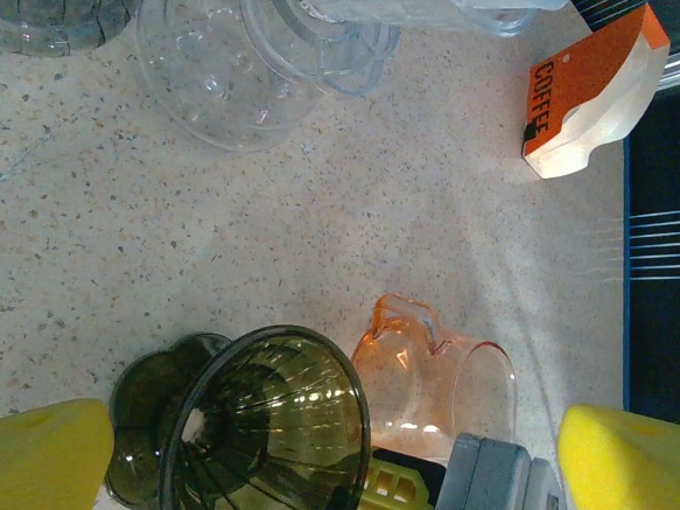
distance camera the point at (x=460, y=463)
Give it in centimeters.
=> Approximately 15.6 cm
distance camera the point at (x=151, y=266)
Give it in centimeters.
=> Approximately 23.6 cm
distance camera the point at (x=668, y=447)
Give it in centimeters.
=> Approximately 7.1 cm
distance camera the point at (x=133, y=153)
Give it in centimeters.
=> Approximately 23.4 cm
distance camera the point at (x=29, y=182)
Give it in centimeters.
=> Approximately 20.2 cm
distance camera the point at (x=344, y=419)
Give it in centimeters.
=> Approximately 22.3 cm
